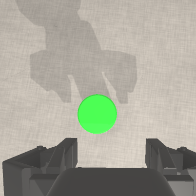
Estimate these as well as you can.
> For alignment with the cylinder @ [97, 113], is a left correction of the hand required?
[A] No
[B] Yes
[B]
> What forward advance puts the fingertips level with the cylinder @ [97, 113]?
8 mm
